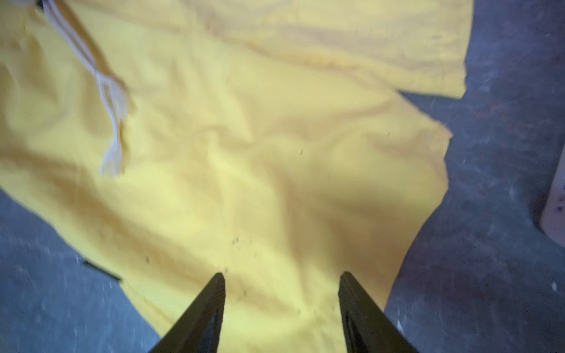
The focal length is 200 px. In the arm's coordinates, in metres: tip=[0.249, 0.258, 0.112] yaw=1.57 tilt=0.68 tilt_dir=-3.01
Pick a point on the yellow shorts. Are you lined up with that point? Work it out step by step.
Yellow shorts: at (244, 137)
Where the gripper would land, going straight down: (286, 252)
Offset right in the picture ≈ -0.039 m
Offset up in the picture ≈ 0.100 m
Picture right, in the arm's axes = (cos(yaw), sin(yaw)) = (cos(1.57), sin(1.57)) = (0.001, 1.000)
Picture up, in the arm's axes = (-sin(yaw), cos(yaw)) = (-1.000, 0.001)
Move = offset right × picture right + offset up × picture up = -0.039 × (0.001, 1.000) + 0.100 × (-1.000, 0.001) = (-0.100, -0.039) m
Goal = tip + move = (0.249, 0.258) + (-0.100, -0.039) = (0.149, 0.219) m
Length of the move = √((-0.100)² + (-0.039)²) = 0.107 m
Lined up (within 0.02 m)? 0.107 ≥ 0.02, so no
